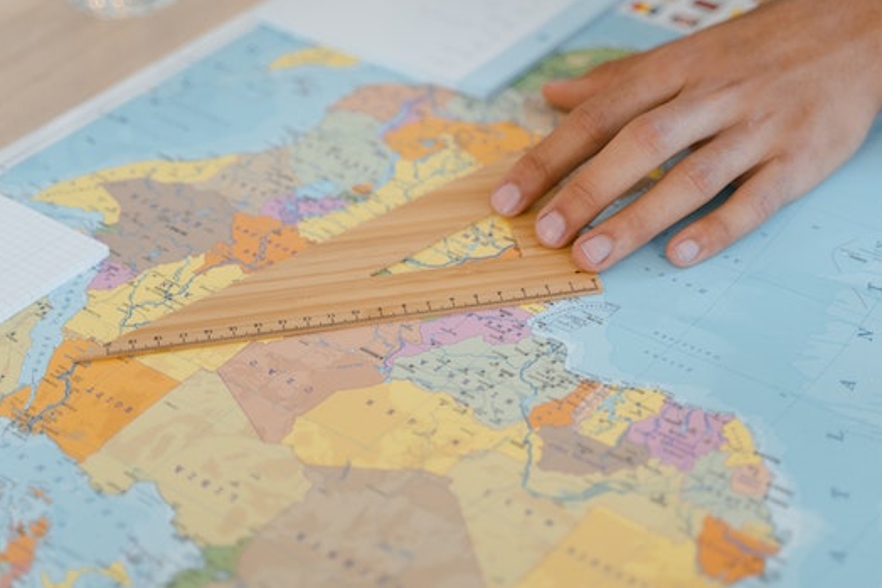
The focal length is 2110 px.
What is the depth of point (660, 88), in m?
0.886
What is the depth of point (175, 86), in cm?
94.0
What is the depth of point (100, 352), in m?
0.793
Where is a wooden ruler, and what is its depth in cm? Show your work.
Location: (374, 295)
Opposite edges: (91, 356), (566, 250)
Apparent size = sqrt((566 - 91)^2 + (356 - 250)^2) = 487 px
True size ≈ 19.0 cm
Distance from the camera = focal length * true size / apparent size = 2110 * 19.0 / 487 = 82.3 cm
